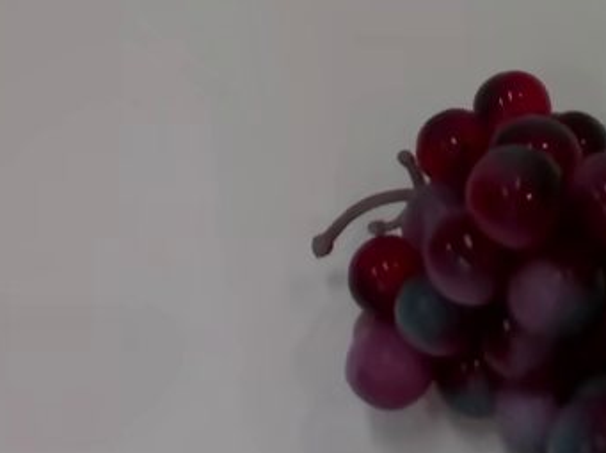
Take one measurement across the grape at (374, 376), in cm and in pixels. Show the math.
Actual size ≈ 1.3 cm
Opposite edges: (357, 394), (406, 345)
Apparent size = √((406 - 357)² + (394 - 345)²) = 69 px
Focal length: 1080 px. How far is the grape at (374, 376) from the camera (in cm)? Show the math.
Distance = focal length · actual size / apparent size = 1080 · 1.3 / 69 = 20.3 cm
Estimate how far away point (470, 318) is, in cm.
18.9
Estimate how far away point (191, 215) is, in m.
0.259
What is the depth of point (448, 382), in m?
0.198
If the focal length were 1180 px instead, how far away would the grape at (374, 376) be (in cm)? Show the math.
Distance = focal length · actual size / apparent size = 1180 · 1.3 / 69 = 22.2 cm
